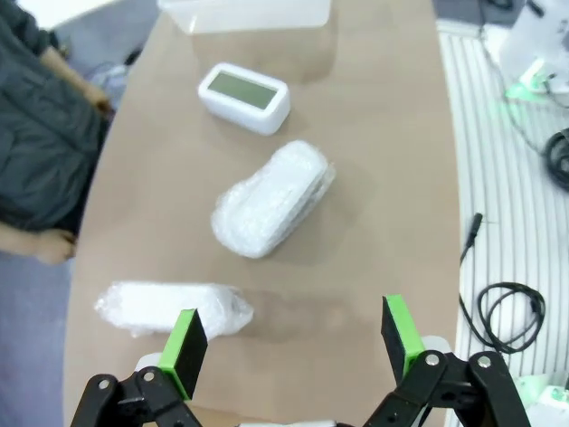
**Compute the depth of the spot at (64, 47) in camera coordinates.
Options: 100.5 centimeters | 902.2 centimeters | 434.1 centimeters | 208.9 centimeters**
208.9 centimeters

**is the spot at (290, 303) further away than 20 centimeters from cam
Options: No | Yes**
Yes

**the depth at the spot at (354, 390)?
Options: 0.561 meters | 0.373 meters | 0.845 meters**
0.373 meters

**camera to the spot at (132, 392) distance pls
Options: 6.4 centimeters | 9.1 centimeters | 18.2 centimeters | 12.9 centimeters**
9.1 centimeters

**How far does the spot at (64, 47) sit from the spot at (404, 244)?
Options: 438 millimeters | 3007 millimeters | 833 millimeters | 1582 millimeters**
3007 millimeters

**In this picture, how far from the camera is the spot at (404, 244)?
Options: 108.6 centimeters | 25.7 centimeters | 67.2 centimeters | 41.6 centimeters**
41.6 centimeters

